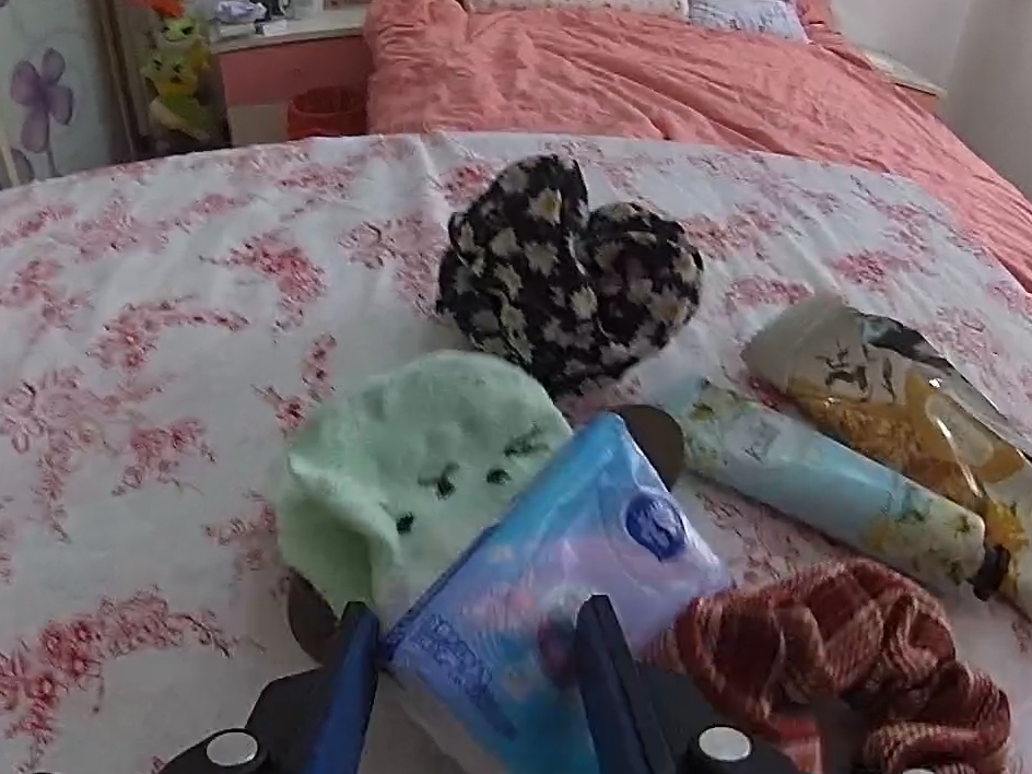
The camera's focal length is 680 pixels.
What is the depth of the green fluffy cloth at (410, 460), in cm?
15.1
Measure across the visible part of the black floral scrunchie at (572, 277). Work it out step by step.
Actual size ≈ 7.1 cm
Opposite edges: (456, 212), (668, 343)
Apparent size = √((668 - 456)² + (343 - 212)²) = 249 px
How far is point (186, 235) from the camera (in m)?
0.269
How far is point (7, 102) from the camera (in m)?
1.116
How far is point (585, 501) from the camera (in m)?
0.130
